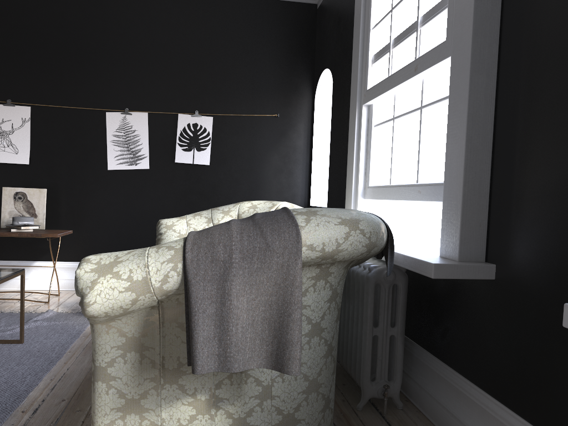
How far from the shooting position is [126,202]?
573 cm

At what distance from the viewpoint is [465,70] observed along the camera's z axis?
7.31 feet

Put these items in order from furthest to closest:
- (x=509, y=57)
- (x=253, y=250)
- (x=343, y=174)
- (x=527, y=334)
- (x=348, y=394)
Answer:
1. (x=343, y=174)
2. (x=348, y=394)
3. (x=509, y=57)
4. (x=527, y=334)
5. (x=253, y=250)

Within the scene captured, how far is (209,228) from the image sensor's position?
1.71 m

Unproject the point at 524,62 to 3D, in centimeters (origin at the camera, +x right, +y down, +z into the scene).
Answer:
(99, -66, 203)

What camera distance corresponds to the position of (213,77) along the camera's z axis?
5807mm

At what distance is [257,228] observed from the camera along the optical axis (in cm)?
168

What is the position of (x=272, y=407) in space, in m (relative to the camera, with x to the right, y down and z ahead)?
(-0.05, 0.72, 1.93)

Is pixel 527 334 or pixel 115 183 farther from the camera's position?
pixel 115 183

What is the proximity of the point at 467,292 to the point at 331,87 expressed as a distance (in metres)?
3.98

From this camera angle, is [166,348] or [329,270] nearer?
[166,348]

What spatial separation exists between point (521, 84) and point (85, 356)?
3148 mm

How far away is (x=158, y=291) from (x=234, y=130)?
447 centimetres

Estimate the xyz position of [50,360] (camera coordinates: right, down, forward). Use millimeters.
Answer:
(-1571, 929, 3312)

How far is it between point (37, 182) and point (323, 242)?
485 centimetres

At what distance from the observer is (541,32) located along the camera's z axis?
6.34 ft

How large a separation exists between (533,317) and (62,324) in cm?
370

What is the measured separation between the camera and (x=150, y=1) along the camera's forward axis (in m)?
5.64

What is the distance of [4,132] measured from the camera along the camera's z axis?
5.47 m

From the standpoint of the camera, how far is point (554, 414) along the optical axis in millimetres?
1794

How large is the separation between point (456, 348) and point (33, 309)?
13.0 feet

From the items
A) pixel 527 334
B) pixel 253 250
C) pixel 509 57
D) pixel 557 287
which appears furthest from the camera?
pixel 509 57

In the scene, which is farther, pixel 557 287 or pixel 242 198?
pixel 242 198
